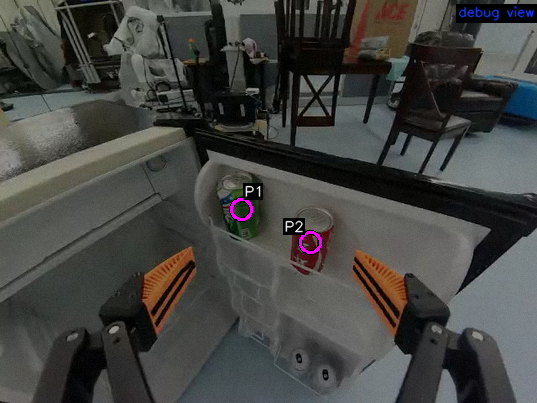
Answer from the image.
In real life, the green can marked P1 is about 118 millimeters long.
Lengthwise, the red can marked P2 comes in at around 94 millimeters.
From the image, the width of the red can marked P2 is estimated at 51 millimeters.
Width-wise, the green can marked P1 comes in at 60 millimeters.
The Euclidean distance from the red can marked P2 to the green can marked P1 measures 124 millimeters.
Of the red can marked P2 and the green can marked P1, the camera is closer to the red can.
